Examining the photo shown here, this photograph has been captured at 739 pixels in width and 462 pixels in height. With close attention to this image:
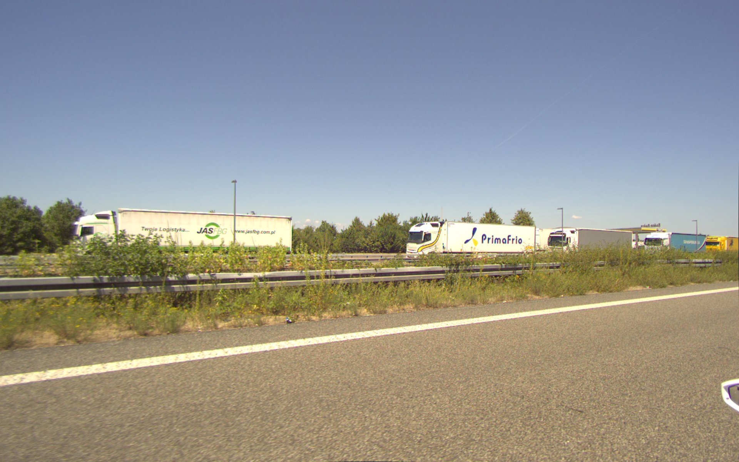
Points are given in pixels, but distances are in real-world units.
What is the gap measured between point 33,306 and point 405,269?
680 centimetres

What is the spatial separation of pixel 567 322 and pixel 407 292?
10.8 feet

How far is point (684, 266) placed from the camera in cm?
1534

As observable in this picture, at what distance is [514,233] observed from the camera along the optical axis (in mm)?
42450

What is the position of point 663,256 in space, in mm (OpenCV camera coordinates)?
(12002, 881, 15601)

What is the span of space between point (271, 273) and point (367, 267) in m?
2.19

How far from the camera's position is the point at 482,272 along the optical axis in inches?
388

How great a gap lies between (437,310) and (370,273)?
5.93 ft

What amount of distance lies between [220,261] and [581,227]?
5156cm

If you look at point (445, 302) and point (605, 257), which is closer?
point (445, 302)

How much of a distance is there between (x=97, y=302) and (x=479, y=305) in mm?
6774

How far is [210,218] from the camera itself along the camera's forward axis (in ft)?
106

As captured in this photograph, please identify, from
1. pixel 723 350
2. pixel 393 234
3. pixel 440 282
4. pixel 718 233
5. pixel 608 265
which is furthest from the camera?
pixel 718 233

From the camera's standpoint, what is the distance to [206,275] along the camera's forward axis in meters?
6.85

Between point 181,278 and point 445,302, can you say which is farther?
point 445,302

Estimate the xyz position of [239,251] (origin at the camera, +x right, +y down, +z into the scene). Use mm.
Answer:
(-2549, 320, 7288)

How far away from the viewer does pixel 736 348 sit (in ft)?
17.5

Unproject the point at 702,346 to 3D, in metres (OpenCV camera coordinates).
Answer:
(4.60, 1.51, 5.28)

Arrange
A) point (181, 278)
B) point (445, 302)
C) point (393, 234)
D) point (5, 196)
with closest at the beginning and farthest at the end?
point (181, 278) → point (445, 302) → point (5, 196) → point (393, 234)

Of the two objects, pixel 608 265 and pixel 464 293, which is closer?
pixel 464 293

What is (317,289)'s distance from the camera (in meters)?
7.43

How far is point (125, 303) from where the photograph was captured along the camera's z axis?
20.4 ft

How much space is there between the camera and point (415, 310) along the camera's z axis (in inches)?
292
